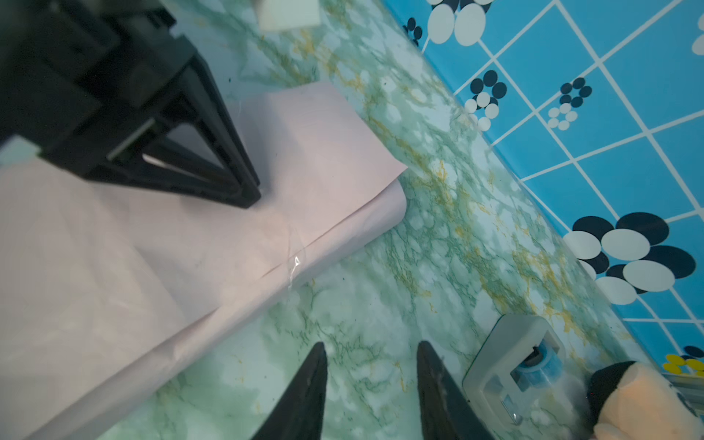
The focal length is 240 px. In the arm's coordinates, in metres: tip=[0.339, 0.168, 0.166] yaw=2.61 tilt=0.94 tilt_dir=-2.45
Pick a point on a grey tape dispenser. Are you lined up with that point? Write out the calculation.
Grey tape dispenser: pixel (518, 362)
Spot straight below the gripper: (297, 335)
Gap right in the picture: about 0.223 m
Gap up in the picture: about -0.028 m
Picture right, in the arm's axes = (cos(yaw), sin(yaw)) = (cos(2.61), sin(2.61)) = (-0.862, 0.507)
Picture up, in the arm's axes = (-sin(yaw), cos(yaw)) = (-0.507, -0.862)
Move = gap right * picture right + gap up * picture up = 0.223 * (-0.862, 0.507) + (-0.028) * (-0.507, -0.862) = (-0.178, 0.137) m
New position = tip + move = (0.339, 0.168) + (-0.178, 0.137) = (0.161, 0.305) m
Length of the move = sqrt((-0.178)^2 + 0.137^2) = 0.225 m
Lined up (within 0.02 m)? 0.225 >= 0.02, so no
